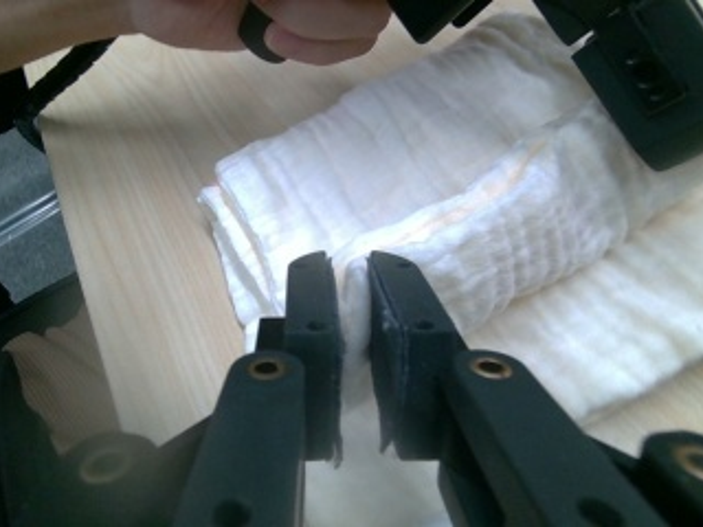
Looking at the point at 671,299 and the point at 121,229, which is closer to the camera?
the point at 671,299

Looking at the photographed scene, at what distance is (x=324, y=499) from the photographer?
0.129 meters

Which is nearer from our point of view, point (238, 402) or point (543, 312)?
point (238, 402)

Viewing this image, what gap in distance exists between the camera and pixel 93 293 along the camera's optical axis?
18.1cm

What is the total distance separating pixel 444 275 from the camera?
11.2 cm

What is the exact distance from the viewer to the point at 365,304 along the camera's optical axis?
0.322ft

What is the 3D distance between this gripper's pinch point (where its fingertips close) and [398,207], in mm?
52

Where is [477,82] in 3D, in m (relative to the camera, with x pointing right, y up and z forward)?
(0.045, 0.065, 0.175)

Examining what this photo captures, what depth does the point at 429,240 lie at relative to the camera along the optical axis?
112mm

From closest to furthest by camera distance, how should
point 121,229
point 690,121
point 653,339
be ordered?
1. point 690,121
2. point 653,339
3. point 121,229

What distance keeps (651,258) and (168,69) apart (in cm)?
24.6

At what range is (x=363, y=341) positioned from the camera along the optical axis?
9.7cm

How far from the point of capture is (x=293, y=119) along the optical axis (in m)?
0.216

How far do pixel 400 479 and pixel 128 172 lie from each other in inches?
7.05

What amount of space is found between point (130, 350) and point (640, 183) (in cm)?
16.9

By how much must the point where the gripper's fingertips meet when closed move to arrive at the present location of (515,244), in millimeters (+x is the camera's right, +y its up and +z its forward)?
(41, 11, 7)

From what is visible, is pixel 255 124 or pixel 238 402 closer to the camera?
pixel 238 402

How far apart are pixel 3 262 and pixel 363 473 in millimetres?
1323

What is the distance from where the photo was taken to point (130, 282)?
18.1cm

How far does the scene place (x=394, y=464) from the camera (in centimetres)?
13.1

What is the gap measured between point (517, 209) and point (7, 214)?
1471 millimetres

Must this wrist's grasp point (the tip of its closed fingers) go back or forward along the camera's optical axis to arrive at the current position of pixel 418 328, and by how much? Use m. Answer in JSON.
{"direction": "back", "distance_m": 0.035}

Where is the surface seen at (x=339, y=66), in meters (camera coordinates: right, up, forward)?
(-0.006, 0.095, 0.231)

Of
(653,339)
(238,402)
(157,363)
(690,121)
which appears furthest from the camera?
(157,363)

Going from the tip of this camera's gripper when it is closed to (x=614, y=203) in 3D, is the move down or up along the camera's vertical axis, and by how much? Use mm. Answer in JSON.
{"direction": "up", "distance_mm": 23}

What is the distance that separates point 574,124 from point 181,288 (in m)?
0.139

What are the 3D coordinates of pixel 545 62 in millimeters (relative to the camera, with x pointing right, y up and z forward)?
(65, 68, 167)
